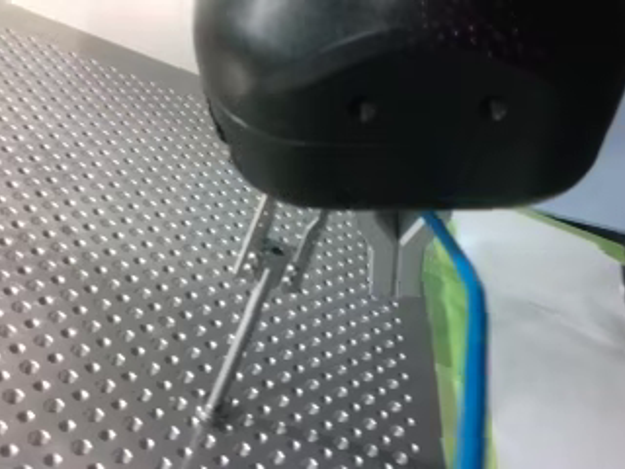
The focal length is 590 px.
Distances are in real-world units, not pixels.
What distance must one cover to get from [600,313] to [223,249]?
1.467ft

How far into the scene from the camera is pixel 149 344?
0.368 m

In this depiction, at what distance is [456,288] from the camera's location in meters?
0.547

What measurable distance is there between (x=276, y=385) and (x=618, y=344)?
428 mm

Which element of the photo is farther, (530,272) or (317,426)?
(530,272)

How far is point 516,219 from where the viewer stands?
0.741 m

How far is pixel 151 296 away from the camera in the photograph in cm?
40.2

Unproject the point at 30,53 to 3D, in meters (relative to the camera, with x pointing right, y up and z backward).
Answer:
(-0.272, 0.174, -0.601)

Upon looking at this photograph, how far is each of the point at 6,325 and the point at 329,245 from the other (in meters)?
0.263

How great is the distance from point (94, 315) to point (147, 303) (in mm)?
34

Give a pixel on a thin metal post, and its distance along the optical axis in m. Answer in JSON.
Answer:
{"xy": [237, 352], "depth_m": 0.313}

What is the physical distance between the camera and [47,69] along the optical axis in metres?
0.590

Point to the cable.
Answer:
(469,331)

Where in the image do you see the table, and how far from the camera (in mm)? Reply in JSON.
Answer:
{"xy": [47, 243], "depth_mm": 407}

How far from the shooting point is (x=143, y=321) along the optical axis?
38.2cm

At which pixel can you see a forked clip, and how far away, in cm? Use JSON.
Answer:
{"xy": [268, 256], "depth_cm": 27.8}

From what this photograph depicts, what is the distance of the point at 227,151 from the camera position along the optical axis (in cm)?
59.0

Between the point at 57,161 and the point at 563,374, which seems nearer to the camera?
the point at 57,161

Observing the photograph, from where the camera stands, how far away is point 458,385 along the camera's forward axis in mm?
438

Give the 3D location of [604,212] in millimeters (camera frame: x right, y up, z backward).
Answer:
(415, 32, -825)

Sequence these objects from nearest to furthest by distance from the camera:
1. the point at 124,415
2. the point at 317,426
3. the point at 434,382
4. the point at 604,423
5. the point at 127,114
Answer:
the point at 124,415 < the point at 317,426 < the point at 434,382 < the point at 604,423 < the point at 127,114
